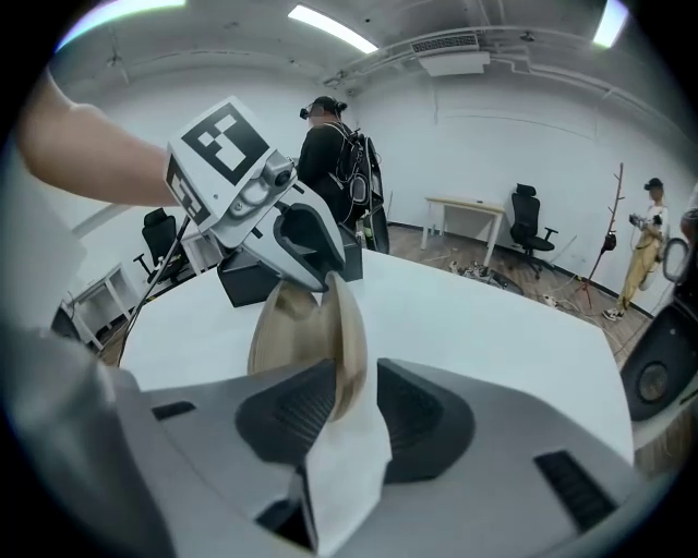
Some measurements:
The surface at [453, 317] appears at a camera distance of 24 centimetres.
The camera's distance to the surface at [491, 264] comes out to 192 centimetres.
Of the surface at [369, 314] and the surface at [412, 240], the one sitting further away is the surface at [412, 240].
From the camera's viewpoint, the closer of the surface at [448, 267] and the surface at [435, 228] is the surface at [448, 267].
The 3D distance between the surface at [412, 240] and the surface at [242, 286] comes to 290 centimetres.
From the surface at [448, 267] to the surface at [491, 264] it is 71 centimetres.
